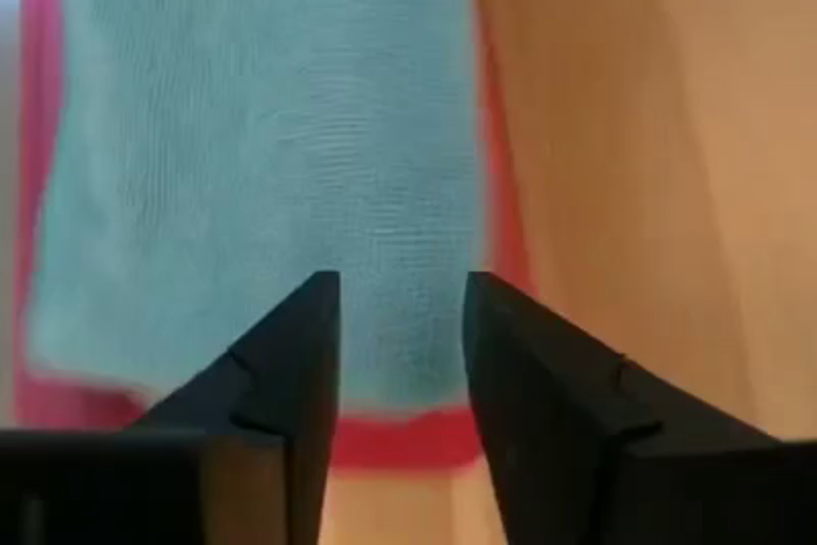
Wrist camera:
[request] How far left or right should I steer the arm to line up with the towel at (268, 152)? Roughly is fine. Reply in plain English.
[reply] My estimate is 0.03 metres to the left.
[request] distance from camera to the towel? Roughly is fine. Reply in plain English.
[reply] Roughly 0.15 metres.
